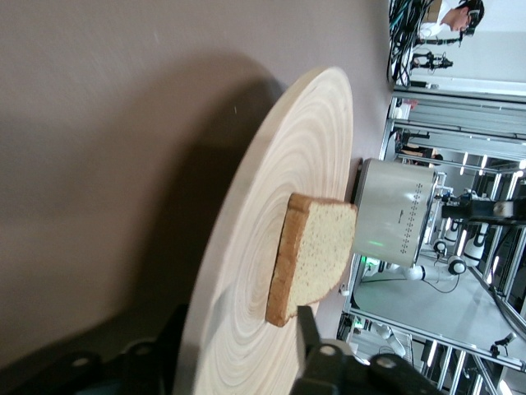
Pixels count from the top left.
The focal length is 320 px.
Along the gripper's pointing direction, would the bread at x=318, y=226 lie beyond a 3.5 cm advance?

yes

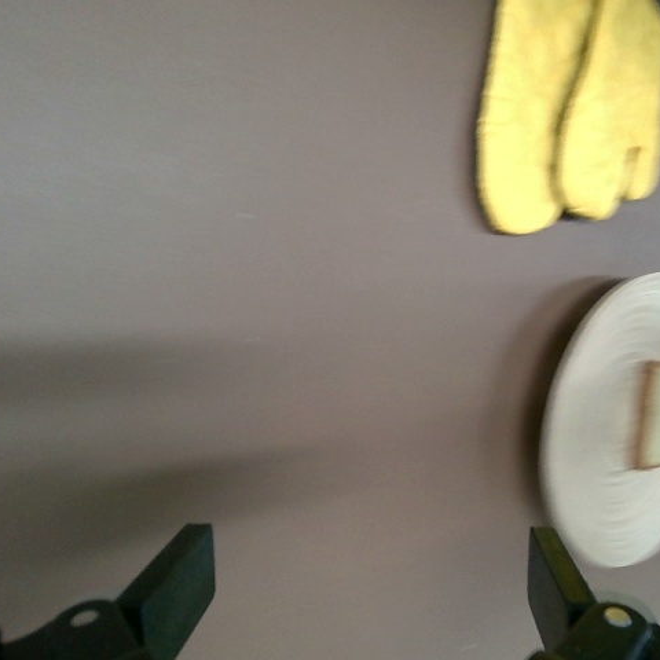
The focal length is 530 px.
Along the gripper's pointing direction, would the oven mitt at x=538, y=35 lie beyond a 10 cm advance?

yes

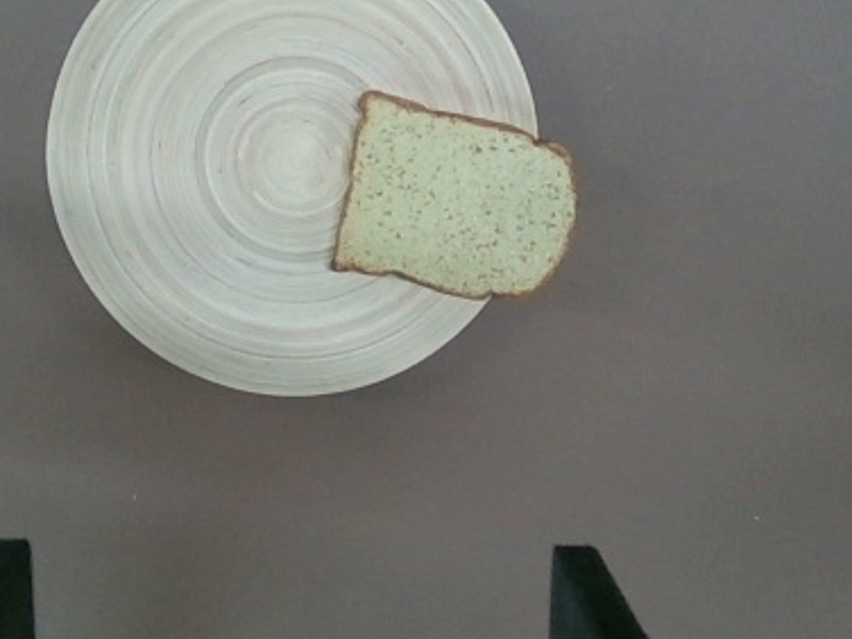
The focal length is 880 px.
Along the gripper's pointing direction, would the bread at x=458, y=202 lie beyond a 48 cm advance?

no

